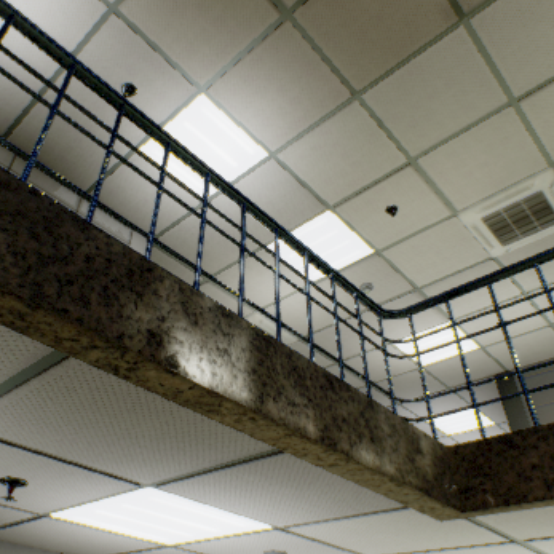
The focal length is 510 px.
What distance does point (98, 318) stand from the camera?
1.22 meters

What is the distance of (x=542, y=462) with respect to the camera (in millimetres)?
2306

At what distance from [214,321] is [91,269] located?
0.44m

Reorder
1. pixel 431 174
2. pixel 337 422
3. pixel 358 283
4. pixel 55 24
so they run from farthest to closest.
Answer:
1. pixel 358 283
2. pixel 431 174
3. pixel 55 24
4. pixel 337 422

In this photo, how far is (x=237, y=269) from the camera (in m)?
6.68

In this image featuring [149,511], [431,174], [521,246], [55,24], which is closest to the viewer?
[149,511]

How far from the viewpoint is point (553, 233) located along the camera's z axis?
248 inches

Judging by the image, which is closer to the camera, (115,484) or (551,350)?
(115,484)

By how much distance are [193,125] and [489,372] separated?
666 centimetres

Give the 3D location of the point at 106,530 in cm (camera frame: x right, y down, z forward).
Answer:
(-114, 167, 327)

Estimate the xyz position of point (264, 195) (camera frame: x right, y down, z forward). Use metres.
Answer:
(-0.17, -0.91, 5.68)

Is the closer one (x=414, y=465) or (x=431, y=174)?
(x=414, y=465)

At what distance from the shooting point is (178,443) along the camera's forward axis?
6.58 ft

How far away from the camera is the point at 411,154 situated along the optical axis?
5303 millimetres

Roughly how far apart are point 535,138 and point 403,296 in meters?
2.68

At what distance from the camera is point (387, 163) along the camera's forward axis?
5.39m

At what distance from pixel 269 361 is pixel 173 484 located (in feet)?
3.70

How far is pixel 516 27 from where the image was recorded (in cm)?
434

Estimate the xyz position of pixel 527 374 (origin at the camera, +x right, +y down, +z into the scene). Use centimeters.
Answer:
(397, 156, 869)

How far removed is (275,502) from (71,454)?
3.58 feet

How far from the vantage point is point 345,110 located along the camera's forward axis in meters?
4.88

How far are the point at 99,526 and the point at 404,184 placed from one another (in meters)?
4.33

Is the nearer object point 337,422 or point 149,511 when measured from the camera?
point 337,422
